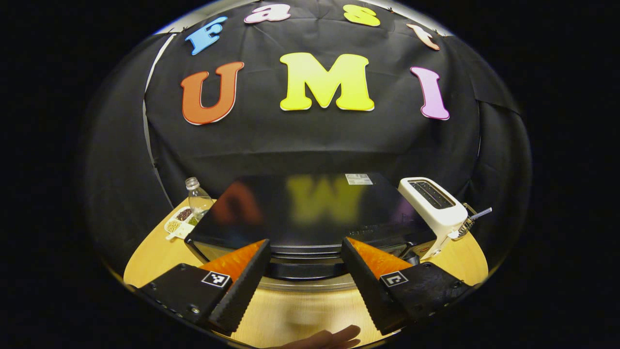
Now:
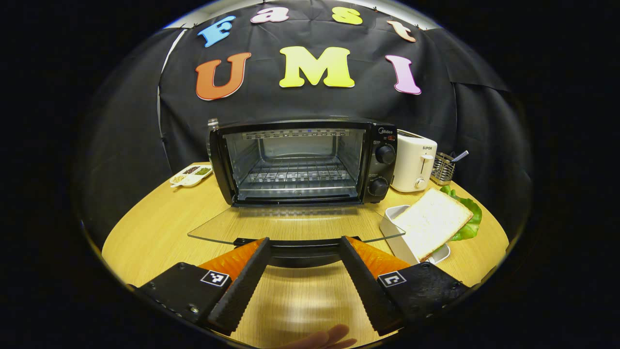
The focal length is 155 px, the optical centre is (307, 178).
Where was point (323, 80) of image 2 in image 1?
[336, 101]
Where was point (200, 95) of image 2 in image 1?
[187, 118]
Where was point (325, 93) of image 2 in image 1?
[338, 119]
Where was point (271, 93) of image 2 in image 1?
[271, 118]
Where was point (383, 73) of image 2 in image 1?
[408, 91]
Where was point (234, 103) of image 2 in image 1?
[226, 131]
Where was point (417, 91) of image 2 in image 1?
[446, 115]
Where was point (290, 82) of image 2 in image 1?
[293, 103]
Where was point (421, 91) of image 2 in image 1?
[449, 115]
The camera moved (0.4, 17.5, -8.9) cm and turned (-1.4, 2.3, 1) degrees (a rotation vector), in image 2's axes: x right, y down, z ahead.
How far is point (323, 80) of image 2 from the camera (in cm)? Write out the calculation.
Same point in image 1: (336, 101)
Lens distortion: too large to triangulate
Depth ≈ 55.1 cm
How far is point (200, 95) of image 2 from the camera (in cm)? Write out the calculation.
Same point in image 1: (187, 118)
Lens distortion: too large to triangulate
Depth ≈ 51.6 cm
